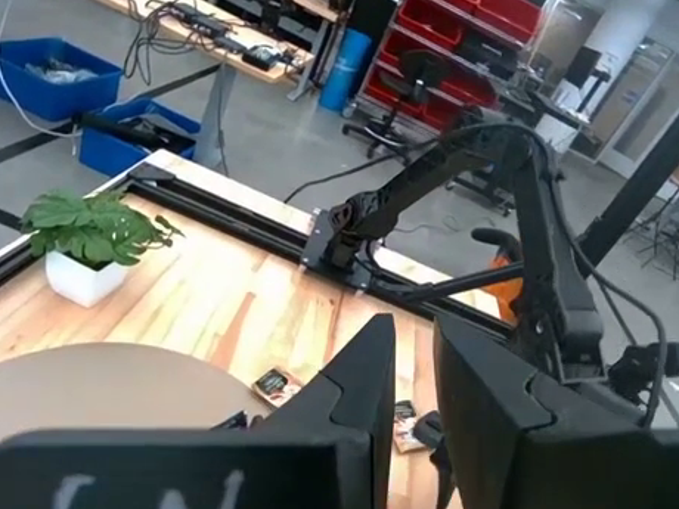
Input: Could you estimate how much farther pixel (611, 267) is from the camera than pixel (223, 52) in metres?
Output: 2.09 m
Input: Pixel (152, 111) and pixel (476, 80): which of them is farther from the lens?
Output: pixel (476, 80)
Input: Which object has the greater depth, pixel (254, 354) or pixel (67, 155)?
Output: pixel (67, 155)
